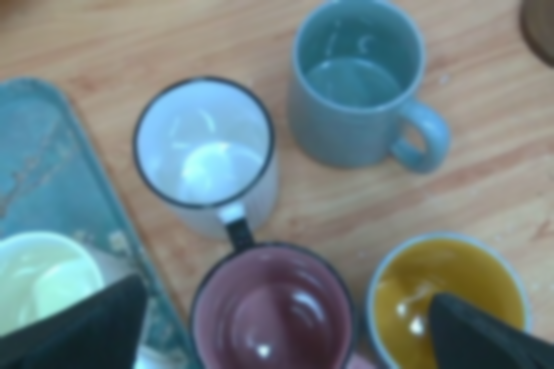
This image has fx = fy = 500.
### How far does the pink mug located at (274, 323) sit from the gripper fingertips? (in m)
0.217

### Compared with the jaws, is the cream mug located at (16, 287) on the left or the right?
left

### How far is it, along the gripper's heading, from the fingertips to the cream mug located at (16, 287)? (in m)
0.101

